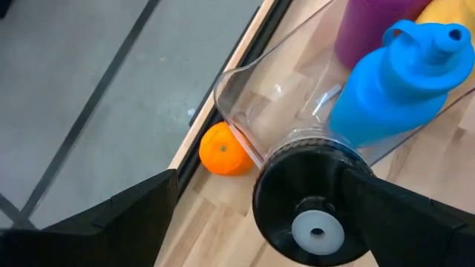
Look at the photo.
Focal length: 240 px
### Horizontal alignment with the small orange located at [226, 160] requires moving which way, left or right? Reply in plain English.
From the hand's current position, the small orange located at [226, 160] is to the left.

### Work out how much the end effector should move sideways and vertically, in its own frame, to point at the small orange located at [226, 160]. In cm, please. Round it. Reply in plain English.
The in-plane displacement from the gripper axis to the small orange located at [226, 160] amounts to 3 centimetres to the left and 7 centimetres down.

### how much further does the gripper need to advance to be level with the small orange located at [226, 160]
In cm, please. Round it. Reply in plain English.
Projected onto the approach axis, the distance from the fingertips to the small orange located at [226, 160] comes to 17 centimetres.

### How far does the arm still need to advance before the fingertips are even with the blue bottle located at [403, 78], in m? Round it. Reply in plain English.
The blue bottle located at [403, 78] lies ahead of the gripper tips, along the gripper axis, by 0.05 metres.

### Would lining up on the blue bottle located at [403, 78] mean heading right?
yes

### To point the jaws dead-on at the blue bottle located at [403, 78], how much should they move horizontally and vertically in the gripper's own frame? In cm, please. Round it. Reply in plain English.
The sideways and vertical offset from the gripper's axis to the blue bottle located at [403, 78] is 9 centimetres to the right and 4 centimetres up.

